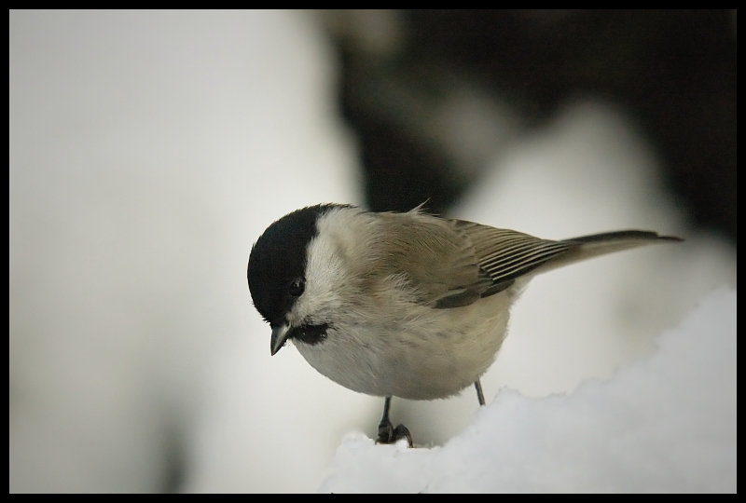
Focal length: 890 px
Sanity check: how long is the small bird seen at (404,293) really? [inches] 4.4
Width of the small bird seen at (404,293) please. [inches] 2.4
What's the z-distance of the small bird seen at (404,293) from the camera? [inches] 9.2
